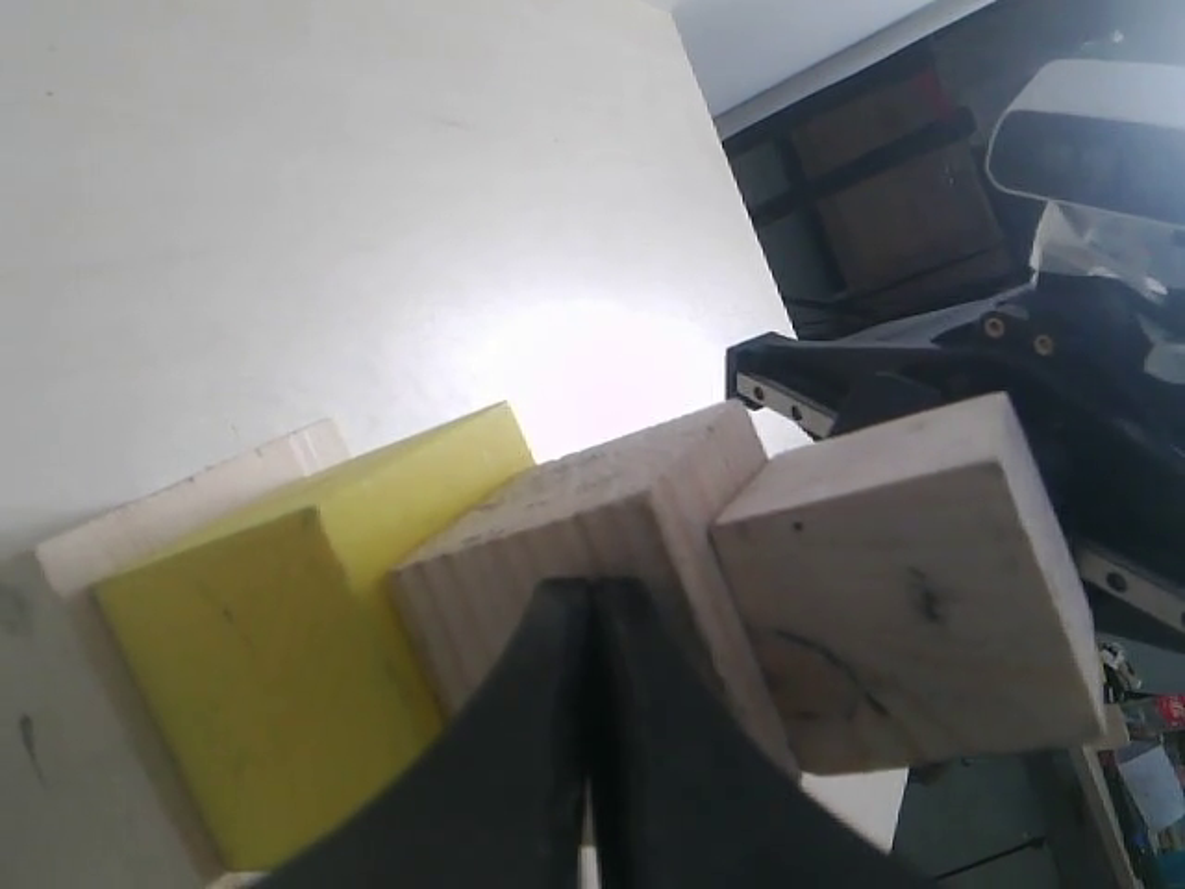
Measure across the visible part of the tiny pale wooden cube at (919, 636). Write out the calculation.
True size ~ 4.8 cm
Edges: (859, 433), (955, 756)
Size in pixels = sqrt((955 - 859)**2 + (756 - 433)**2) = 337 px
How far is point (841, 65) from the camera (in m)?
1.178
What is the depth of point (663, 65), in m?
0.816
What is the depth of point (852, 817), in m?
0.638
